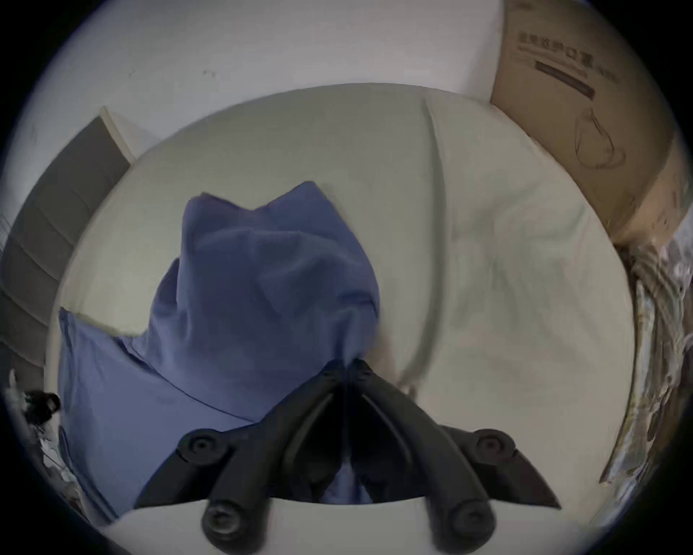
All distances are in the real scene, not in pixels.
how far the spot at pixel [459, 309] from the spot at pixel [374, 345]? approx. 2.3 inches
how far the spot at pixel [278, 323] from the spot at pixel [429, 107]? approx. 17.6 inches
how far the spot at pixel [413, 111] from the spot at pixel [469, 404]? approx. 16.2 inches
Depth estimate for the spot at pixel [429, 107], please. approx. 11.4 inches
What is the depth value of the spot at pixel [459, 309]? approx. 4.5 inches
